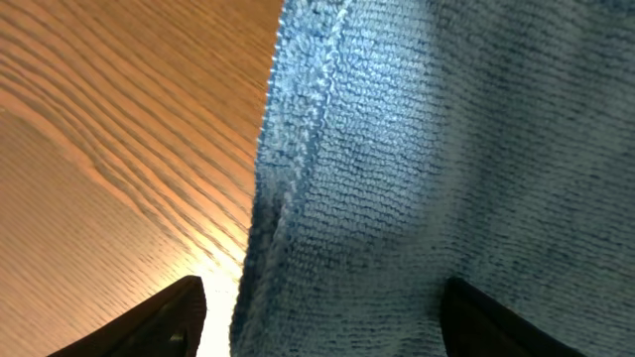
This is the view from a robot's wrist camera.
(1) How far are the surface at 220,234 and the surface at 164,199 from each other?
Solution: Around 43 millimetres
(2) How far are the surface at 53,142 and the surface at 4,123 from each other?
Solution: Around 35 millimetres
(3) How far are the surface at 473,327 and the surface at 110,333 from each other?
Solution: Around 79 millimetres
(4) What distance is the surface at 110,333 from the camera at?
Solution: Around 61 millimetres
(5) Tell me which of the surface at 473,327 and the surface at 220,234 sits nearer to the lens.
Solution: The surface at 473,327
